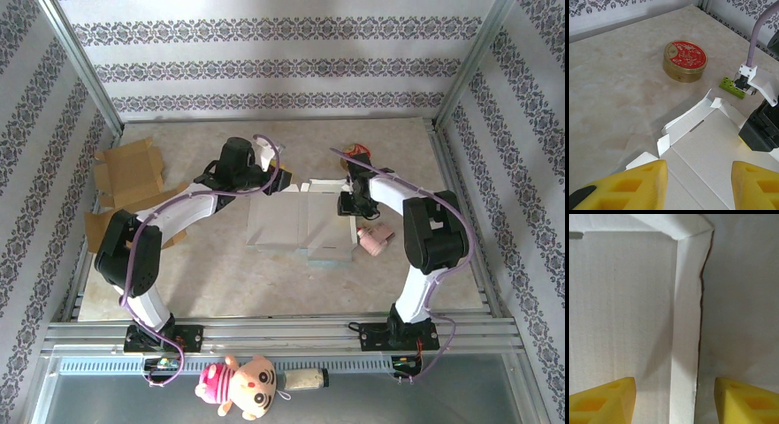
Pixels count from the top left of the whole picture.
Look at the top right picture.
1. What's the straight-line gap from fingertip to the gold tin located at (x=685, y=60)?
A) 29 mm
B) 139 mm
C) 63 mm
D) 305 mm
D
